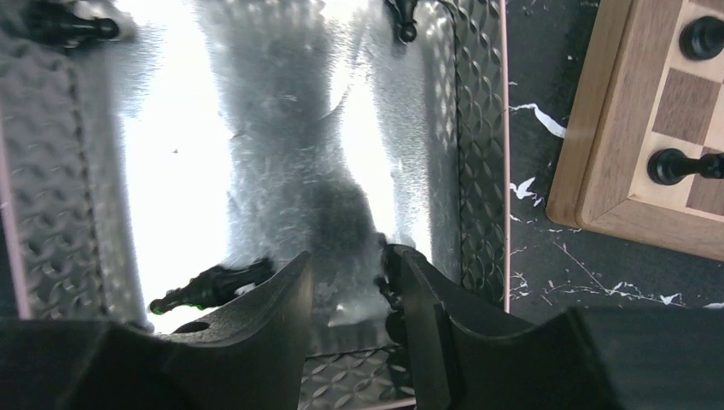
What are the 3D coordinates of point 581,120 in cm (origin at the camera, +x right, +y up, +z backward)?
(11.0, 4.4, -18.5)

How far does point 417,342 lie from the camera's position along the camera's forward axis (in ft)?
0.320

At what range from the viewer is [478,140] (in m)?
0.161

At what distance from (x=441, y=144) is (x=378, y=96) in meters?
0.039

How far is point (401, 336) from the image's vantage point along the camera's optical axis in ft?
0.602

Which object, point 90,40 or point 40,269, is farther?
point 90,40

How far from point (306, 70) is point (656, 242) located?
19.0cm

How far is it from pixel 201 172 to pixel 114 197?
0.039m

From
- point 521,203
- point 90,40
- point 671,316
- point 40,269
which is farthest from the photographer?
point 521,203

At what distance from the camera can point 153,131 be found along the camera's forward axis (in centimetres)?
16.3

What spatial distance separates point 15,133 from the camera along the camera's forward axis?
4.74 inches

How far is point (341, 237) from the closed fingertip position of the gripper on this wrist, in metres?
0.032

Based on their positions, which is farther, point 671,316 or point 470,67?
point 470,67

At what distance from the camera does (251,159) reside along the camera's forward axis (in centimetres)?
17.0

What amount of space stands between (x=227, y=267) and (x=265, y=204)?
1.35 inches

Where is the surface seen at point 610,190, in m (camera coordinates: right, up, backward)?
(0.118, 0.009, -0.175)

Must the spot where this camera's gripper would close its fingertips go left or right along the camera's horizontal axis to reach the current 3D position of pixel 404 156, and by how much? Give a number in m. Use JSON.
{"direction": "right", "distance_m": 0.022}

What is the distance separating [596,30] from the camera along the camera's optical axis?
0.188 metres

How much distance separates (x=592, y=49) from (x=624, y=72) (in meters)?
0.026

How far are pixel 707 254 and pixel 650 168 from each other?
0.057m

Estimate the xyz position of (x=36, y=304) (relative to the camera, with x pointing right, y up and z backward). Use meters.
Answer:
(-0.111, -0.032, -0.124)

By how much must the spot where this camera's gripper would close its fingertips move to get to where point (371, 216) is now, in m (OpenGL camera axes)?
(0.006, 0.015, -0.032)

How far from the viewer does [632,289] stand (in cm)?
21.1

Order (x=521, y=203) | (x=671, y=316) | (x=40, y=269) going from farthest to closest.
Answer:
(x=521, y=203)
(x=40, y=269)
(x=671, y=316)

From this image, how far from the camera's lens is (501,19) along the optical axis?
0.134 m

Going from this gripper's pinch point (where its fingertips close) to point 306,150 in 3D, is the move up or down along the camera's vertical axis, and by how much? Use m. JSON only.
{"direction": "up", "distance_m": 0.046}

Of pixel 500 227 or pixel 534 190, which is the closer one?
pixel 500 227
